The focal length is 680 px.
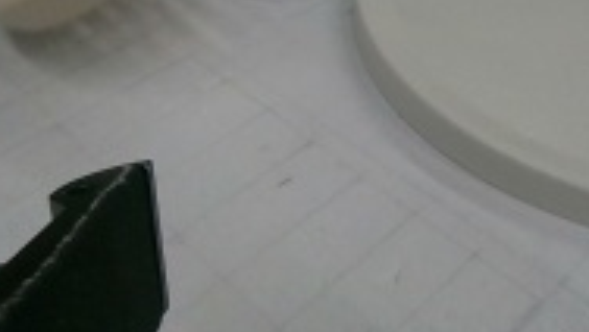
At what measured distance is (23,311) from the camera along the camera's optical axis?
0.066 m

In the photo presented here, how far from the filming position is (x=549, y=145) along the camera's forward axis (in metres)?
0.172

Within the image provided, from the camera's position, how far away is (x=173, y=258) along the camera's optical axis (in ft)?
0.560

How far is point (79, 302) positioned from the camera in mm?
76

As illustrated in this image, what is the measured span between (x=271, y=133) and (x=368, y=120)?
1.13 inches

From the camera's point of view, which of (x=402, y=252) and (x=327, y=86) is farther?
(x=327, y=86)

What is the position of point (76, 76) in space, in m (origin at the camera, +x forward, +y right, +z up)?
(0.224, -0.068, 0.028)

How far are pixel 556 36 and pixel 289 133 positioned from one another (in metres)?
0.089

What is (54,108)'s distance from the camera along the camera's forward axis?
8.40 inches

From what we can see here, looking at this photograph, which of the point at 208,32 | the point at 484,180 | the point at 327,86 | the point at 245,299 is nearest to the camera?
the point at 245,299

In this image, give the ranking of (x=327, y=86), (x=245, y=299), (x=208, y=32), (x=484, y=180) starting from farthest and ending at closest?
(x=208, y=32)
(x=327, y=86)
(x=484, y=180)
(x=245, y=299)

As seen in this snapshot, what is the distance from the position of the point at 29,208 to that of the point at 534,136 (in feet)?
0.438

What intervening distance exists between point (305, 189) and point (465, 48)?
0.223 ft

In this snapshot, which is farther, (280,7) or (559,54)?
(280,7)

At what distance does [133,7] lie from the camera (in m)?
0.250

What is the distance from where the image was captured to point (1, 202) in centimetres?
18.7

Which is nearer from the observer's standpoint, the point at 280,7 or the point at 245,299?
the point at 245,299

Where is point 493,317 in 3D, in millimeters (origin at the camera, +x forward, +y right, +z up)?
(152, 46, -35)

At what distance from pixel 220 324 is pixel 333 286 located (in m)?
0.027

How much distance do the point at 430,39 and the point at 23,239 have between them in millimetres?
128

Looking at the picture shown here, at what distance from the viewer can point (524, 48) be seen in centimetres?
20.3

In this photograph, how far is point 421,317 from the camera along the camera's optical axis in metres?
0.154

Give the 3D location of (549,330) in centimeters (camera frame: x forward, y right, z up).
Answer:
(14.8, 5.8, -3.7)
